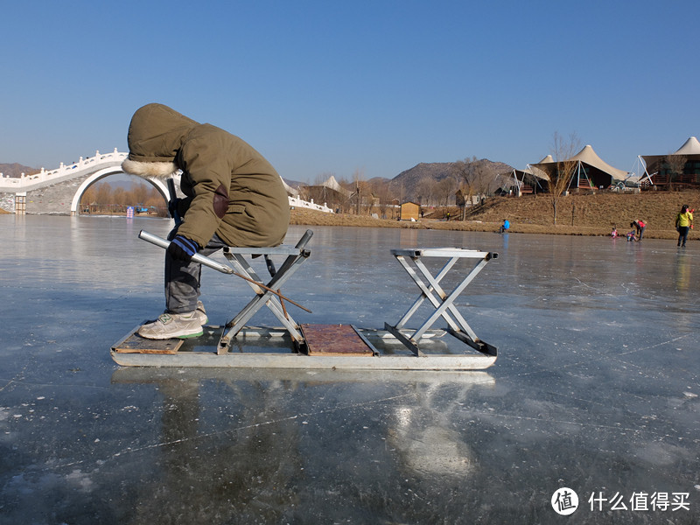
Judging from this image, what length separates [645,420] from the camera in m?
2.54

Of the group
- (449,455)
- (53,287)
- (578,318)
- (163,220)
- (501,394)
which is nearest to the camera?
(449,455)

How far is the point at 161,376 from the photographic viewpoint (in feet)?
9.81

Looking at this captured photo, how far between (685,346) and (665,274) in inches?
272

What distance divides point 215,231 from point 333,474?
191cm

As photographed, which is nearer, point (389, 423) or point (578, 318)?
point (389, 423)

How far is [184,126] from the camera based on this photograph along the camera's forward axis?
340 centimetres

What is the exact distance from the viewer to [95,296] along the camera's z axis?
18.5 ft

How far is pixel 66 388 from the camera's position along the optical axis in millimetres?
2732

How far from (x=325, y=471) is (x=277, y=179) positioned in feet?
7.06

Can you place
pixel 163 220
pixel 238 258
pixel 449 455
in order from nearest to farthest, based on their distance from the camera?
1. pixel 449 455
2. pixel 238 258
3. pixel 163 220

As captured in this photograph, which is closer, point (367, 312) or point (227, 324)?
point (227, 324)

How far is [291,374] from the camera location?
3100 mm

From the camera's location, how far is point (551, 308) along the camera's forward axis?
5762 mm

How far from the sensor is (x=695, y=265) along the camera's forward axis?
12.6m

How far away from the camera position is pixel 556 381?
314 centimetres

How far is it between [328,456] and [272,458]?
22 cm

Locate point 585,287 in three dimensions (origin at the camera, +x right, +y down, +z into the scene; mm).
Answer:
(3473, 367, 7707)

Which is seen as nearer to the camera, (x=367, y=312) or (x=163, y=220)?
(x=367, y=312)

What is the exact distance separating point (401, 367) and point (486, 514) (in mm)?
1599

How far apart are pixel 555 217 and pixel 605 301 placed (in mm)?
46178

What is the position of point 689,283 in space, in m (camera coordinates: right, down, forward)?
(5.53, 0.35, 8.52)

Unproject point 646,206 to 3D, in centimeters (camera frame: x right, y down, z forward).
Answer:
(3117, -585, 5506)
